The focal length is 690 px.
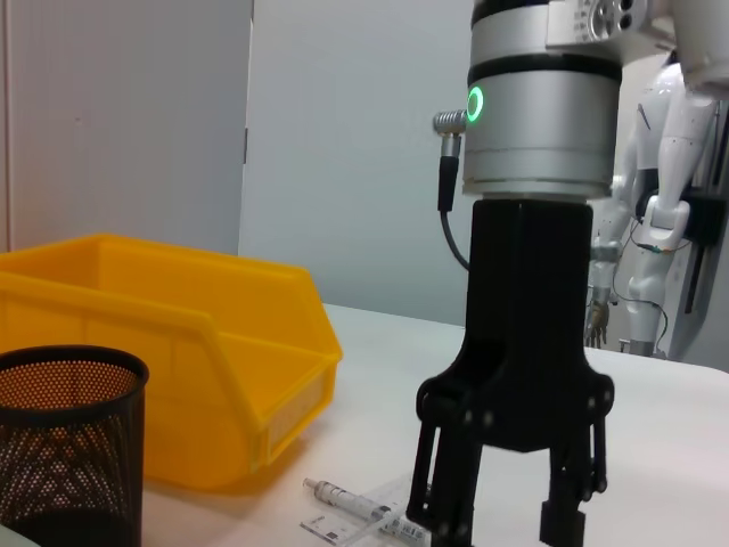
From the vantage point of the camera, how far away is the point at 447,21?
827mm

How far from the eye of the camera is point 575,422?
0.898ft

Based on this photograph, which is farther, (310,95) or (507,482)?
(310,95)

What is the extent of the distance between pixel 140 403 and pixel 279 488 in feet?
0.48

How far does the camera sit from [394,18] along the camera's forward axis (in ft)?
2.72

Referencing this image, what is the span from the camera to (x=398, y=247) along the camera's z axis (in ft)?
2.94

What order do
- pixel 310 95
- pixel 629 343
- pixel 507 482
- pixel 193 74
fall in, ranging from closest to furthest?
1. pixel 507 482
2. pixel 193 74
3. pixel 310 95
4. pixel 629 343

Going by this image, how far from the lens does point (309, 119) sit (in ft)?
2.82

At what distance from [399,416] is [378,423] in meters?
0.02

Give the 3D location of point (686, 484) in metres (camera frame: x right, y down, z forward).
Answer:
(0.238, 0.151, 0.505)

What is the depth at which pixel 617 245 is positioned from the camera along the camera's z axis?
7.387 feet

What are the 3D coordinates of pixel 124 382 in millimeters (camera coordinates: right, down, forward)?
(-123, 57, 371)

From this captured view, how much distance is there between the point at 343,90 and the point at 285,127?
0.09 metres

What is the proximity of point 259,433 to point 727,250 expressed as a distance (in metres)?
1.74

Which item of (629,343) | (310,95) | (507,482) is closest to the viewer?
(507,482)

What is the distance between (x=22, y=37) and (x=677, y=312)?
1.78 meters

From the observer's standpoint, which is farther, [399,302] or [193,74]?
[399,302]

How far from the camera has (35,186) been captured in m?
0.53

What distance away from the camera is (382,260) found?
902mm

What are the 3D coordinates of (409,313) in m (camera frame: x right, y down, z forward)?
(0.071, 0.051, 0.919)

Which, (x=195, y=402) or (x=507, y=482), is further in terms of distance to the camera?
(x=507, y=482)

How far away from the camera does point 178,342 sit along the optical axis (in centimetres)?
40.4

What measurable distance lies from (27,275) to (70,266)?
0.136ft
